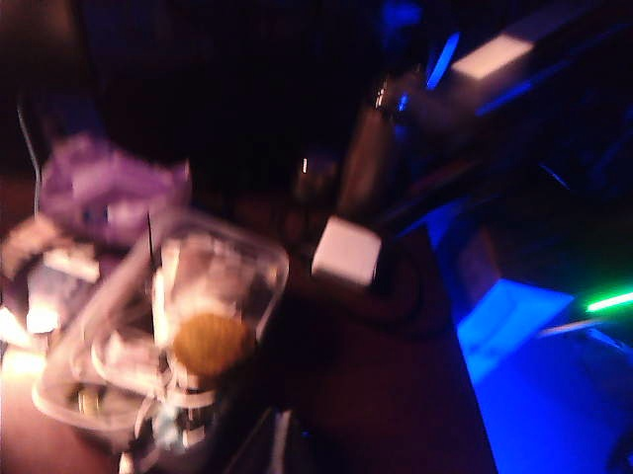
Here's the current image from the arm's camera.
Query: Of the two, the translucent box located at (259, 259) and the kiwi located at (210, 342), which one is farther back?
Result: The more distant is the translucent box.
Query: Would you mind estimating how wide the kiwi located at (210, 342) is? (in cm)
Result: Roughly 5.9 cm.
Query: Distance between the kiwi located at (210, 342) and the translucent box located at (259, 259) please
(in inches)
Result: Just about 4.4 in.
